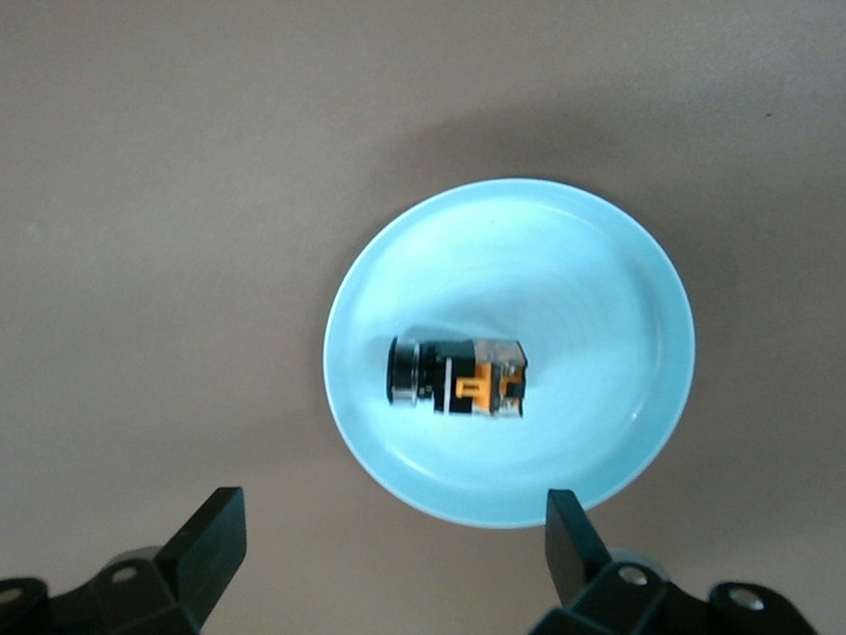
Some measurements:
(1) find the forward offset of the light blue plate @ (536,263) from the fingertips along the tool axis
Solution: 10 cm
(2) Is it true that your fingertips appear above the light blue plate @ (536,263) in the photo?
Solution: no
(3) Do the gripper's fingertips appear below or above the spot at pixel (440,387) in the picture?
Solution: below
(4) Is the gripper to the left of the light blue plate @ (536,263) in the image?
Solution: yes
